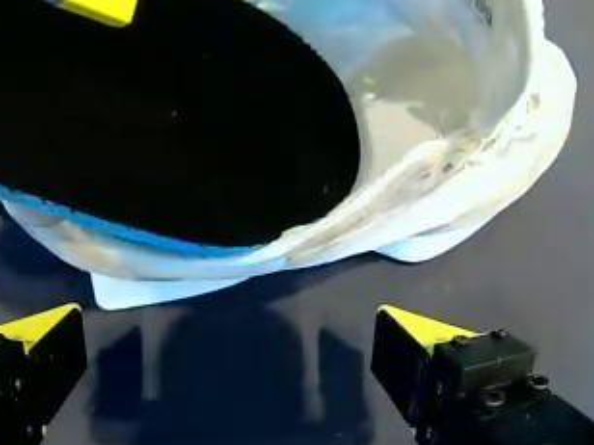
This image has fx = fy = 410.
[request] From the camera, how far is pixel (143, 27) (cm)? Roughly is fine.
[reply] 8 cm
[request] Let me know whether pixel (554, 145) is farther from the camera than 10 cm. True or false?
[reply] true
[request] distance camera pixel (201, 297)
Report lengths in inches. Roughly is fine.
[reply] 7 in
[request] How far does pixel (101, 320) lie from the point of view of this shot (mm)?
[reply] 177 mm
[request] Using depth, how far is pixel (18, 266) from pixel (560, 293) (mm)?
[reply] 313 mm
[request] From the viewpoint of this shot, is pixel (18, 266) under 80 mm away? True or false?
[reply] false
